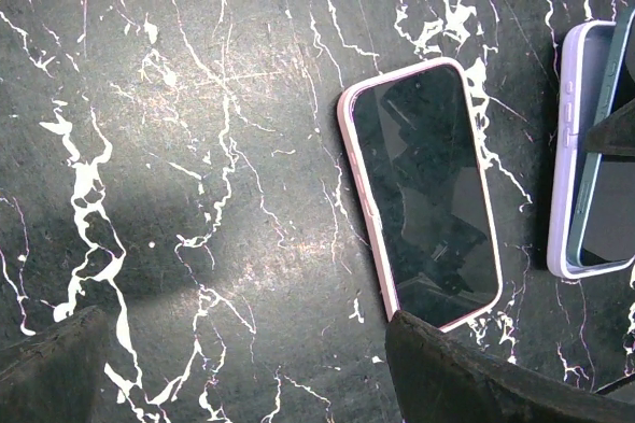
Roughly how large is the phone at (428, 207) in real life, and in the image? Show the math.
True span: about 15.1 cm
Edges: (394, 72), (458, 325)
Span in pixels = sqrt((458 - 394)^2 + (325 - 72)^2) = 261 px
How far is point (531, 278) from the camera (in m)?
0.30
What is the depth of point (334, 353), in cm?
27.5
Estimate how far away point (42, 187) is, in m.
0.22
